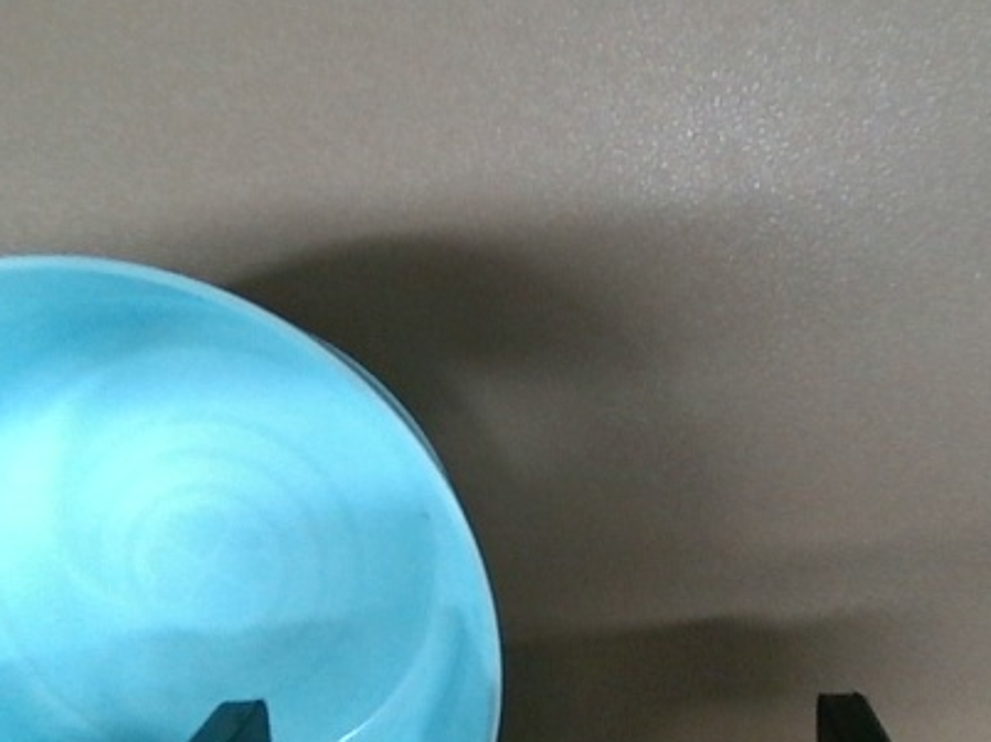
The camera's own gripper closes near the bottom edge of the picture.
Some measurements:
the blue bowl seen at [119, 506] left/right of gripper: left
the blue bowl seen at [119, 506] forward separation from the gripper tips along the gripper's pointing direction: 0.026 m
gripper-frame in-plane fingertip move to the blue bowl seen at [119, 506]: left 0.084 m, up 0.034 m
